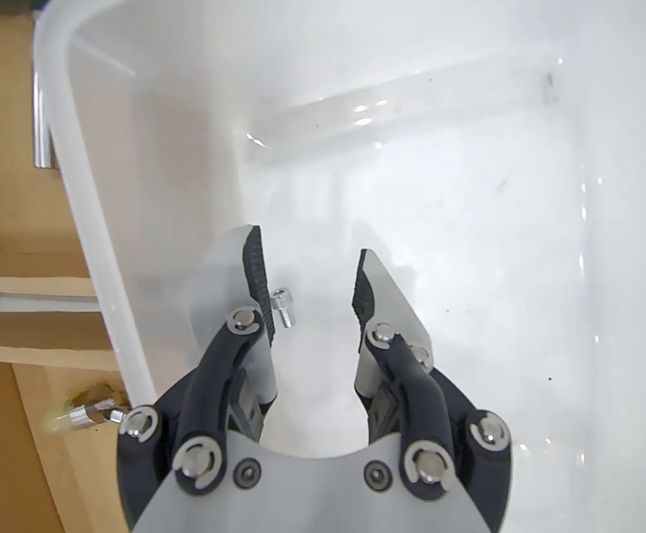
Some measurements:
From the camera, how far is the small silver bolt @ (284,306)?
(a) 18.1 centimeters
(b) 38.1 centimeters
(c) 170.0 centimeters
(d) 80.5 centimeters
a
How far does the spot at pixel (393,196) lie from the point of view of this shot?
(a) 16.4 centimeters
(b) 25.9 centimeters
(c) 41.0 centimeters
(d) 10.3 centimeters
a
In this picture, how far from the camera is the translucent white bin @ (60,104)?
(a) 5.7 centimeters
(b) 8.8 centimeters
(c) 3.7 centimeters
b
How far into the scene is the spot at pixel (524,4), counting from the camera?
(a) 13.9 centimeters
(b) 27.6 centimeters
a
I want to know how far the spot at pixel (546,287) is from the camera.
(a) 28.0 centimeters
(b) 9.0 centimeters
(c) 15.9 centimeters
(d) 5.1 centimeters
c
